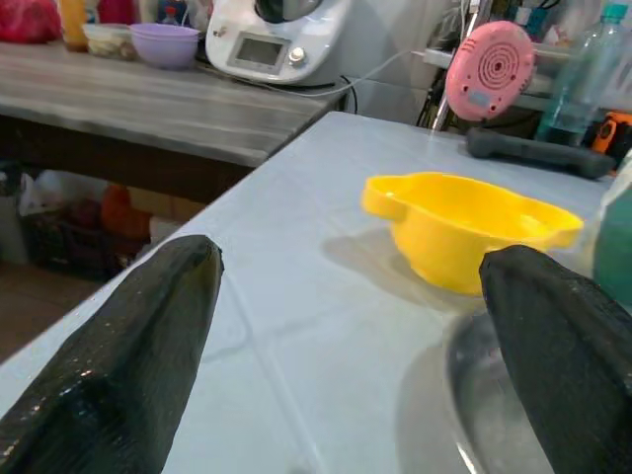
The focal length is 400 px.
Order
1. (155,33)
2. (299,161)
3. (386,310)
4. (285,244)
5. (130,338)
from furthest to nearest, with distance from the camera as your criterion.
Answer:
(155,33)
(299,161)
(285,244)
(386,310)
(130,338)

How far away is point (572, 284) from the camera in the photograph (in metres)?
0.076

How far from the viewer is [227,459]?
0.487 feet

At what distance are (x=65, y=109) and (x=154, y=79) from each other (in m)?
0.283

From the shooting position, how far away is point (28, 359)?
170 millimetres

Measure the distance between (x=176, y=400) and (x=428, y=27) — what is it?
108.8 cm

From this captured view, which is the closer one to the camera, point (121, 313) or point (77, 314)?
point (121, 313)

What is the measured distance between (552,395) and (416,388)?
4.94 inches

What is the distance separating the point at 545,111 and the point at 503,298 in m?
0.698

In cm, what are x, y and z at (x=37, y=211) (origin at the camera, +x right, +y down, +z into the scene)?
(-85.2, -6.1, 120.3)

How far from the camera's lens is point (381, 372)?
0.198 metres

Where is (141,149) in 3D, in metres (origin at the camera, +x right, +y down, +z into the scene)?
(-0.224, -0.104, 0.506)

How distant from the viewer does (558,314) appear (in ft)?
0.237

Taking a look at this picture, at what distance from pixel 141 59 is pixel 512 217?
0.898 m

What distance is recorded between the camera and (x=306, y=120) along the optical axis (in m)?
0.641

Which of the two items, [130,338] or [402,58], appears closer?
[130,338]

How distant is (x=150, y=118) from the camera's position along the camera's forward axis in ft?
1.747

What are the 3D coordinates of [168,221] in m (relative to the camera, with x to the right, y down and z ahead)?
(-0.414, -0.028, 1.101)

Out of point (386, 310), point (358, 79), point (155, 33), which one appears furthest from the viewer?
point (358, 79)

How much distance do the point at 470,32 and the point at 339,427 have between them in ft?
2.183

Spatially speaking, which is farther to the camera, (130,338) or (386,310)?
(386,310)

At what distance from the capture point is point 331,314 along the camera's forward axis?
232 millimetres

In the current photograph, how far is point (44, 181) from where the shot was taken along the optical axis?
1.188m
